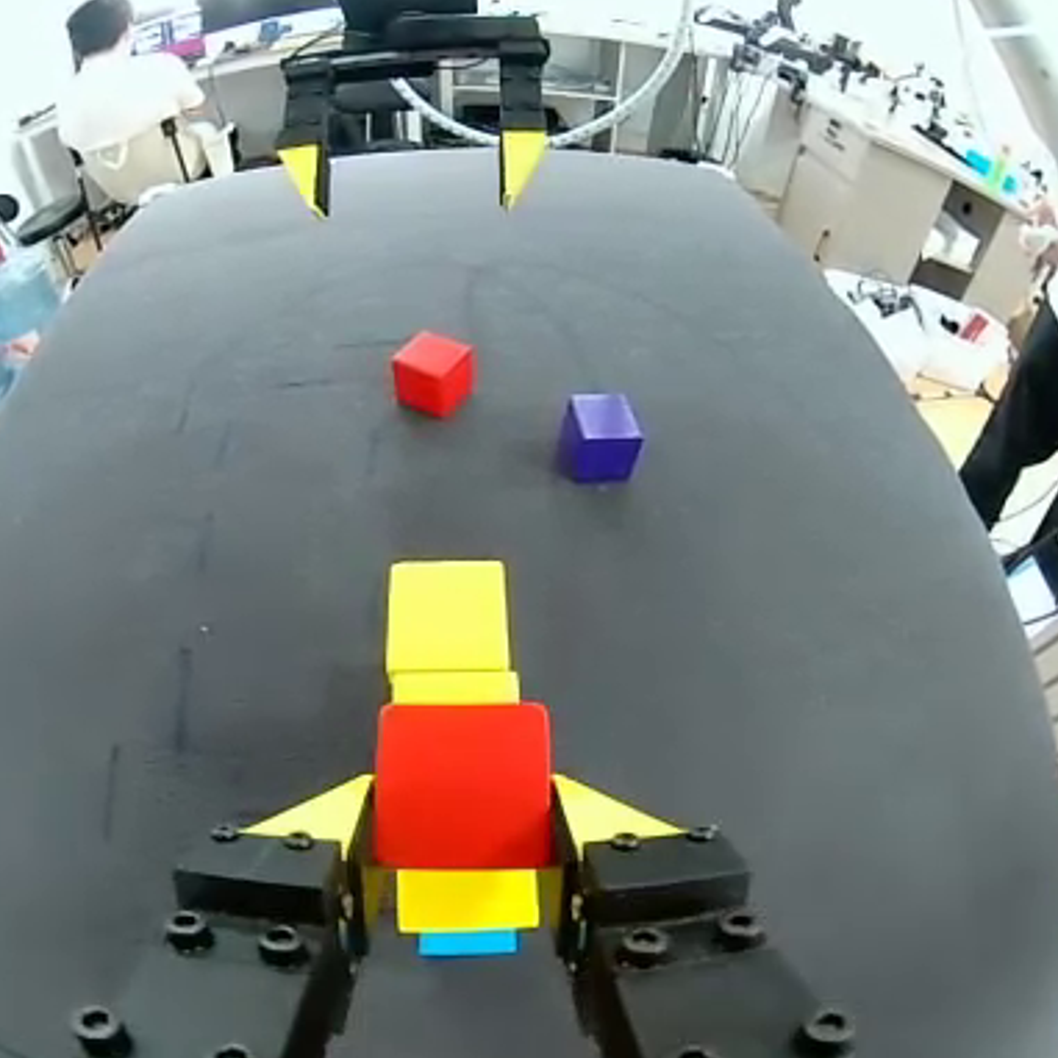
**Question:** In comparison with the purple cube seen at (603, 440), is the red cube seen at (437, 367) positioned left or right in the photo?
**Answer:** left

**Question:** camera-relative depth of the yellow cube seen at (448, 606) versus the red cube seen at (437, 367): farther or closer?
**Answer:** closer

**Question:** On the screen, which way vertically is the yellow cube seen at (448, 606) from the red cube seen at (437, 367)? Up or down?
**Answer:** down

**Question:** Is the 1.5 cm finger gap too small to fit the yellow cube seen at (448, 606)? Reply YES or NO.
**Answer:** YES

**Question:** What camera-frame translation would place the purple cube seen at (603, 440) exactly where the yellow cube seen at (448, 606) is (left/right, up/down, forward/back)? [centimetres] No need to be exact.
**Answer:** left: 7 / down: 7 / back: 11

